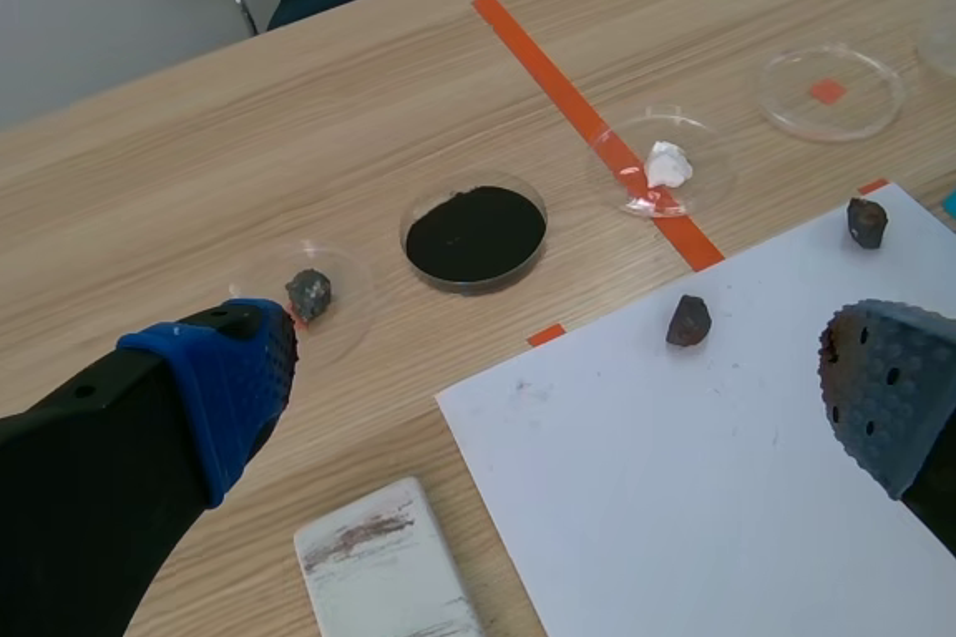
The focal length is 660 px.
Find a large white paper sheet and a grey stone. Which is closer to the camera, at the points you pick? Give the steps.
Large white paper sheet: pixel (744, 518), depth ≈ 28.8 cm
Grey stone: pixel (311, 292), depth ≈ 36.5 cm
Compare the depths: 28.8 < 36.5
Closer: large white paper sheet
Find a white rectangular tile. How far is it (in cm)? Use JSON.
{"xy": [397, 617], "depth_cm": 26.9}
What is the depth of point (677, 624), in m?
0.267
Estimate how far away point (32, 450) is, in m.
0.062
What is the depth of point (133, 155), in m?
0.479
